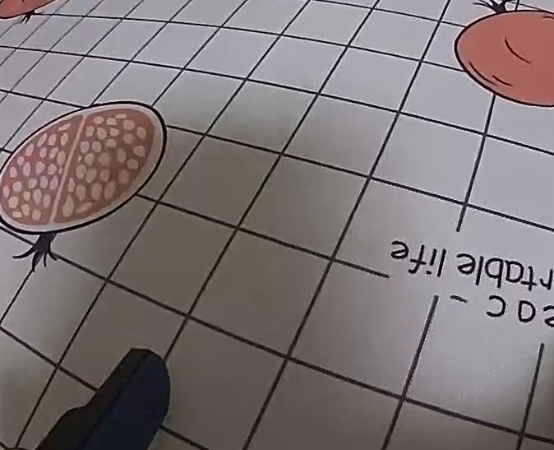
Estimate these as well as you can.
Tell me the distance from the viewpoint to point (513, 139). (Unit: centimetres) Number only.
14.5
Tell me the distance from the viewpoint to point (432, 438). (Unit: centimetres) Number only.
10.2
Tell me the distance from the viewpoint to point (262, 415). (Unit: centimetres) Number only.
11.3
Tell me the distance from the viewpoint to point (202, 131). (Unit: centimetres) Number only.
16.9
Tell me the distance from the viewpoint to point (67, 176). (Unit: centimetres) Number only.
16.9
